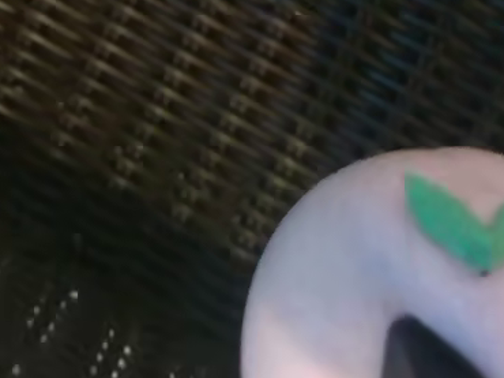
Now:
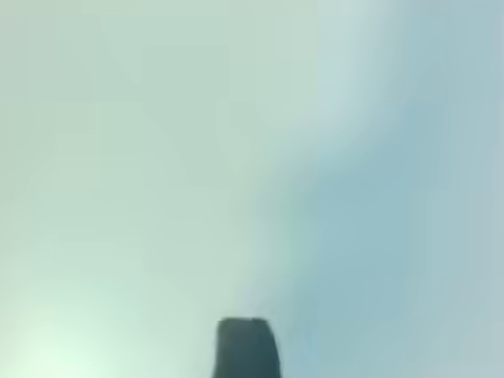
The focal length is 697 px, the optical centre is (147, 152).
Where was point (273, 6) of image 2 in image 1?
out of view
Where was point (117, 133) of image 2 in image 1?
out of view
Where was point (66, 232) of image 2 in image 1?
out of view
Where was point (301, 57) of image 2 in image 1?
out of view
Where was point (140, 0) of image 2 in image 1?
out of view
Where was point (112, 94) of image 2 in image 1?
out of view
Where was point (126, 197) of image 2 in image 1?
out of view
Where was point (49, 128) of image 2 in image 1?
out of view
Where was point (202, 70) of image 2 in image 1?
out of view
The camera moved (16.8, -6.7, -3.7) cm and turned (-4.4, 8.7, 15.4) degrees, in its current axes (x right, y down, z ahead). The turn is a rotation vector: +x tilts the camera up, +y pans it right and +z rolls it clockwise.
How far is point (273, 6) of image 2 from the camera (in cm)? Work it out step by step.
Match in image 1: out of view, so can't triangulate
Depth by eye ≈ 28.1 cm
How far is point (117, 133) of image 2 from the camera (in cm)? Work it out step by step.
Match in image 1: out of view, so can't triangulate
Depth by eye ≈ 28.8 cm
